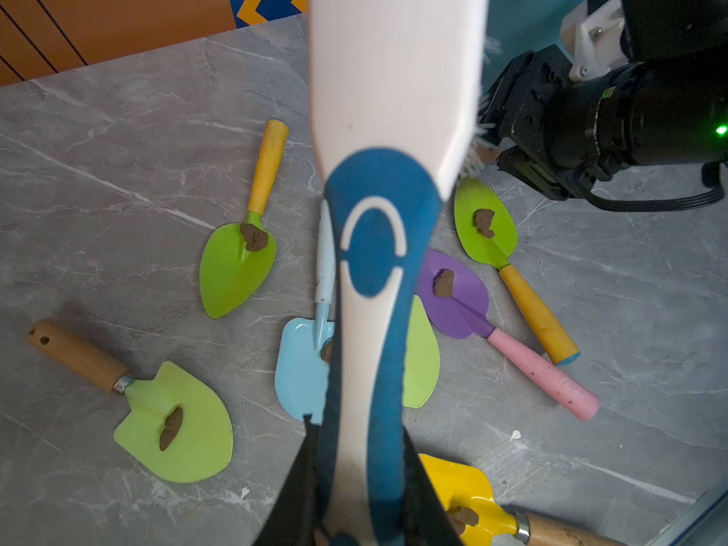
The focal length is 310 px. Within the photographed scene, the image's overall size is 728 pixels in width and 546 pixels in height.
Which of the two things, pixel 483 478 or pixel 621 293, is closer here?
pixel 483 478

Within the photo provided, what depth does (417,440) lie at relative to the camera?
0.285m

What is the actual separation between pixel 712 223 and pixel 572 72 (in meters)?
0.351

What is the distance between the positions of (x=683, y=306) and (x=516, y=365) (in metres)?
0.232

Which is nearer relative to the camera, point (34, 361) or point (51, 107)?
point (34, 361)

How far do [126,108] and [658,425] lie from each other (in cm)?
67.4

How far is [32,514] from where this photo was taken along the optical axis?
0.240 m

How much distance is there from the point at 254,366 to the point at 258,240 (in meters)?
0.117

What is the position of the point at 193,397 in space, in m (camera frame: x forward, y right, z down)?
(0.269, -0.151, 0.103)

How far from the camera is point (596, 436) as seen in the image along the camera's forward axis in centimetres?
30.3

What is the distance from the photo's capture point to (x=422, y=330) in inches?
12.12

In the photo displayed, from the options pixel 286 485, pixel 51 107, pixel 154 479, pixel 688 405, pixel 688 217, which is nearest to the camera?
pixel 286 485

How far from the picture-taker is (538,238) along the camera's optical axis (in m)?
0.366

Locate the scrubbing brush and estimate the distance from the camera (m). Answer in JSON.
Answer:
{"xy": [386, 95], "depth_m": 0.049}

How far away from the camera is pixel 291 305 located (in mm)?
311

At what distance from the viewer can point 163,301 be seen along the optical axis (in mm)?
300

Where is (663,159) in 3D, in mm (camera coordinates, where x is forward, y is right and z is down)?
(175, 169, -60)

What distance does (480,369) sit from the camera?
31.1 centimetres
